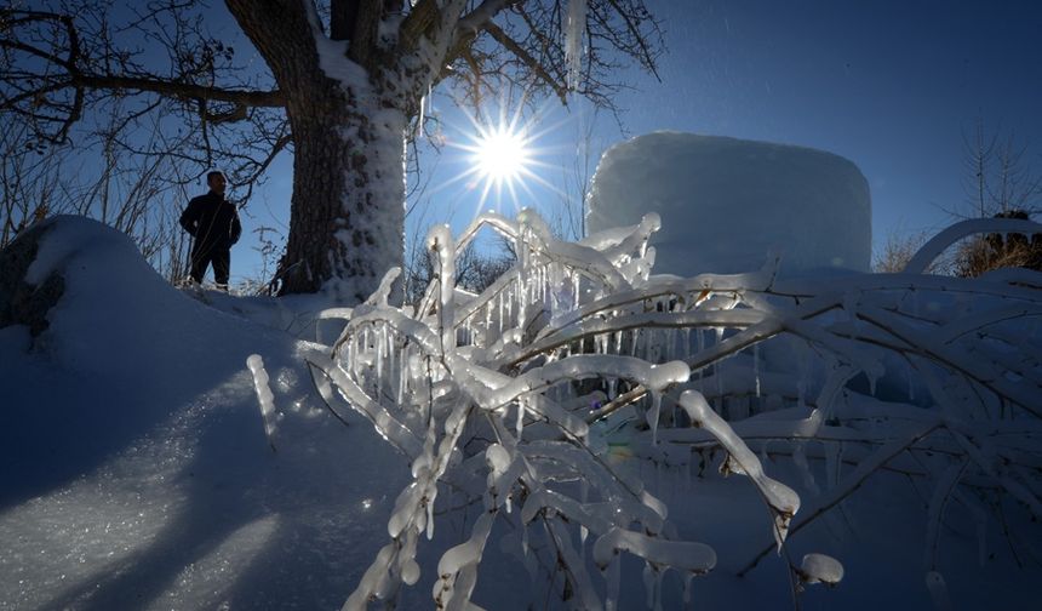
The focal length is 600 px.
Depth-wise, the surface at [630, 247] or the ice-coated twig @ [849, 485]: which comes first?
The ice-coated twig @ [849, 485]
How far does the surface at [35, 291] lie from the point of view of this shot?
270.9cm
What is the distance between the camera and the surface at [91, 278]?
269.1cm
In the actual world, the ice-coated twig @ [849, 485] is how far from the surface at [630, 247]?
121.2cm
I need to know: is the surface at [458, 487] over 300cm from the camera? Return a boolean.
False
